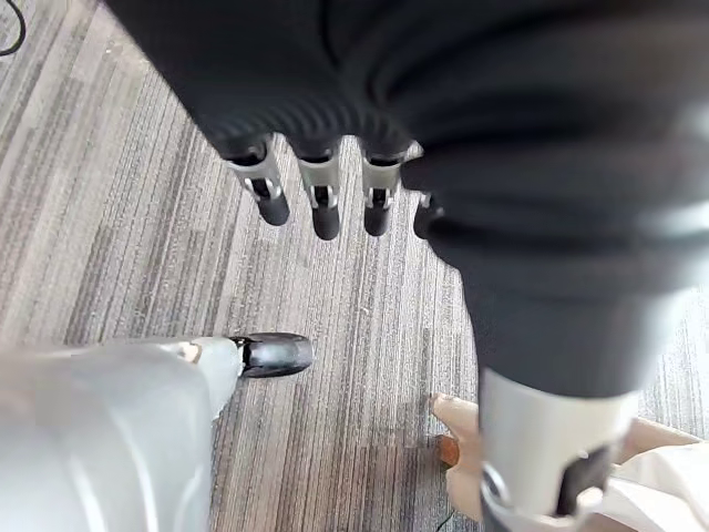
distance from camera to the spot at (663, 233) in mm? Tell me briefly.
It's roughly 42 mm from the lens.
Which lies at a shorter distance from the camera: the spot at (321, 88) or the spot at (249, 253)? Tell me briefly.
The spot at (321, 88) is nearer the lens.
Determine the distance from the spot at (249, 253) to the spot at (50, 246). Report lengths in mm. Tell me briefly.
Just about 265 mm.
